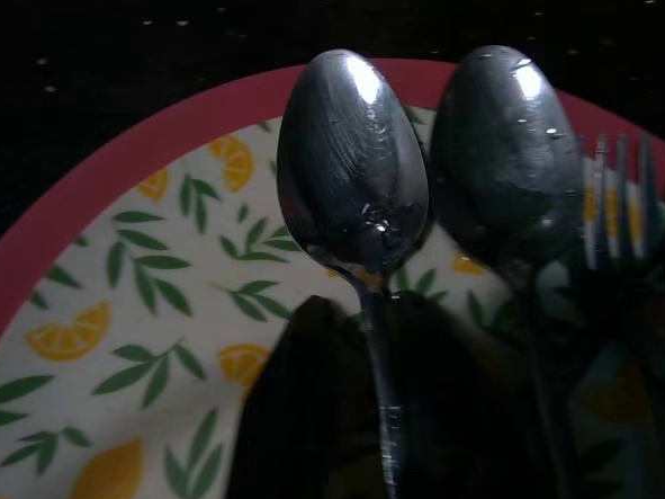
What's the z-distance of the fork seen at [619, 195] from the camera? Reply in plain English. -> Looking through the camera, the fork seen at [619, 195] is about 4.6 inches away.
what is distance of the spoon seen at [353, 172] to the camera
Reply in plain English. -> The spoon seen at [353, 172] has a depth from the camera of 4.1 inches.
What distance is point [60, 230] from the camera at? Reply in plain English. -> The camera is separated from point [60, 230] by 4.6 inches.
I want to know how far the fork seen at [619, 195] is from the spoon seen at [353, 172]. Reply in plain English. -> As the crow flies, the fork seen at [619, 195] to the spoon seen at [353, 172] is 2.8 inches.
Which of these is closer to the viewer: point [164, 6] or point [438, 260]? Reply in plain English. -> Looking at point [164, 6] and point [438, 260], what sits nearer the lens is point [438, 260].
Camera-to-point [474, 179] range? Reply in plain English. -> Point [474, 179] is at a depth of 4.4 inches.
